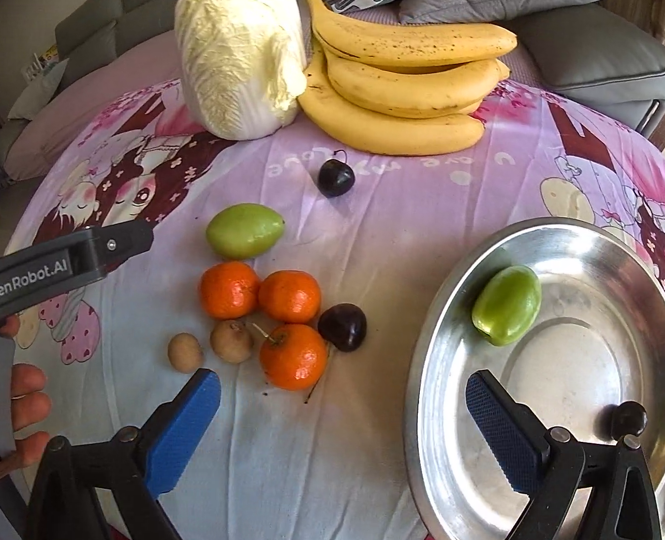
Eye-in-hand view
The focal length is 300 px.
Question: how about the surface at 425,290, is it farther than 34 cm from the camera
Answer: No

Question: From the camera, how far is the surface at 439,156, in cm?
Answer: 23.7 cm

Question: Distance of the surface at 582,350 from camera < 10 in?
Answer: Yes

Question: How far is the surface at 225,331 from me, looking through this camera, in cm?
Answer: 16.5 cm

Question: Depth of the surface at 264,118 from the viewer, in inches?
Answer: 9.1 in

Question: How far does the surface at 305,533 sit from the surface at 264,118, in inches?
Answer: 12.1 in

